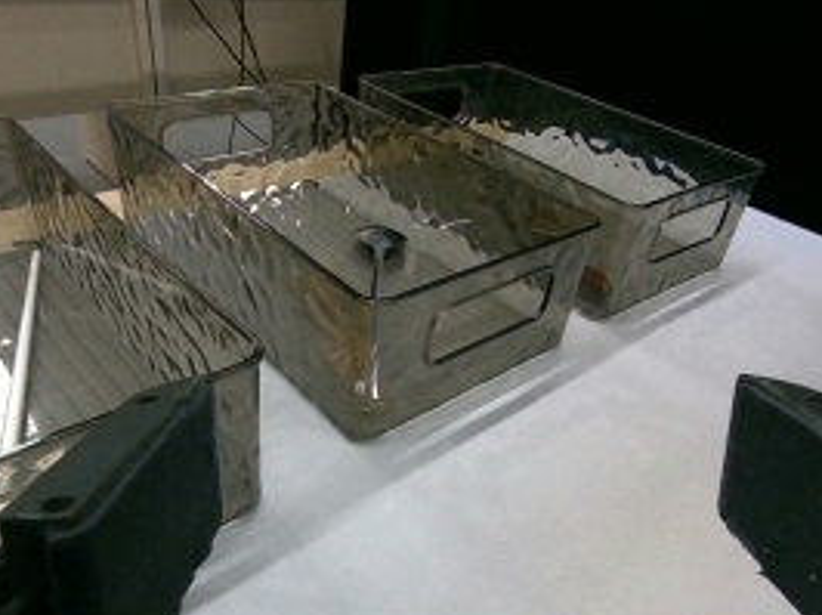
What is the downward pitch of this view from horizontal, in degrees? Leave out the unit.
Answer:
32
